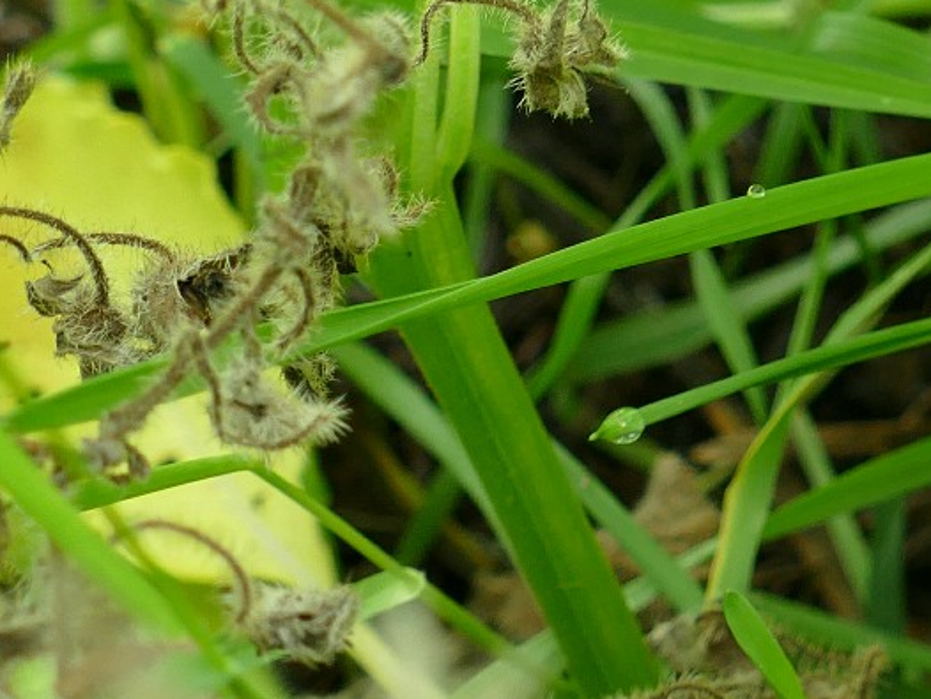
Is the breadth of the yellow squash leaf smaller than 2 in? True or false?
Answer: True.
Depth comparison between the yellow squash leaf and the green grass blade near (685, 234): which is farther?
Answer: yellow squash leaf
